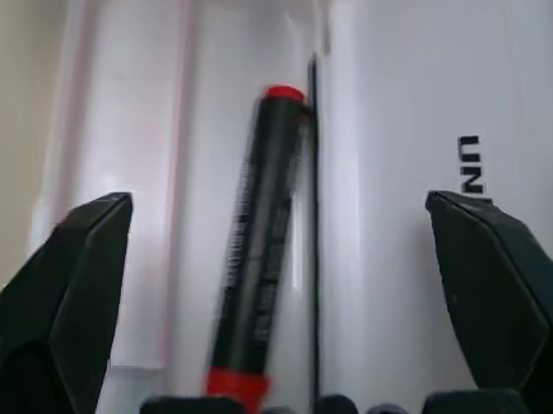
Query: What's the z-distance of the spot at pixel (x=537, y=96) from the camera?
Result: Somewhere near 11.1 centimetres.
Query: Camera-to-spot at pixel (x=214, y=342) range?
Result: About 14.3 centimetres from the camera.
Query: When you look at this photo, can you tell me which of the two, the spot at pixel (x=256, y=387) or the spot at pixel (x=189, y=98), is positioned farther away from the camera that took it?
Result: The spot at pixel (x=189, y=98) sits farther back.
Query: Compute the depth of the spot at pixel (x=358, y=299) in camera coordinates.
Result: I'd estimate 14.8 centimetres.
